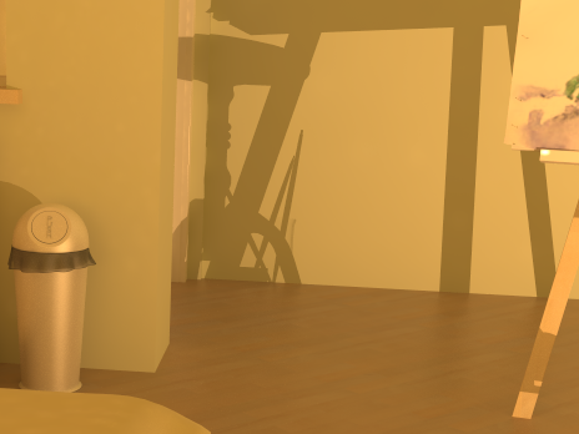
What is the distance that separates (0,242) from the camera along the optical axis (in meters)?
3.29

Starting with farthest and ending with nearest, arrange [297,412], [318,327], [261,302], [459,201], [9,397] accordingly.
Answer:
[459,201] > [261,302] > [318,327] > [297,412] > [9,397]

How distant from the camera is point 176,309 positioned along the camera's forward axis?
4.15 m

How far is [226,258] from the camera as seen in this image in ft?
15.5

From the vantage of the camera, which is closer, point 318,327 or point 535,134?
point 535,134

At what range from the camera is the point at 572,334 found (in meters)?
4.10

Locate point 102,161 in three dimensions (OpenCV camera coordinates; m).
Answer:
(-0.55, -0.16, 3.25)

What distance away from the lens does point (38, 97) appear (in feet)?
10.6

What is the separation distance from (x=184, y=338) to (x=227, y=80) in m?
1.29

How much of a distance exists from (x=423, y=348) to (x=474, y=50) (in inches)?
54.0

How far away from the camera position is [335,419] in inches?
119

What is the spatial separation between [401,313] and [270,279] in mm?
680

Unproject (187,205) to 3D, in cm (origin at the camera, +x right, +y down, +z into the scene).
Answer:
(-42, -5, 459)

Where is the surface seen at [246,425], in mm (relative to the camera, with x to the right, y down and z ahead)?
(-114, 556, 2918)

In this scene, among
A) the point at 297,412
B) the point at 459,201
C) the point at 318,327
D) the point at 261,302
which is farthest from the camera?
the point at 459,201

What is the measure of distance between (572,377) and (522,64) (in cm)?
105

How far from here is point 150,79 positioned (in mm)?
3209

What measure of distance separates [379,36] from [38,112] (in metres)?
1.77

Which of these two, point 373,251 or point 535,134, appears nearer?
point 535,134

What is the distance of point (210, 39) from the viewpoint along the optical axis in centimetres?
457

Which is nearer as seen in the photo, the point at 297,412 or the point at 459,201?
the point at 297,412

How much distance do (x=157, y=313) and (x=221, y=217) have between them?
137 cm

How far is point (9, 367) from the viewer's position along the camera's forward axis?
130 inches
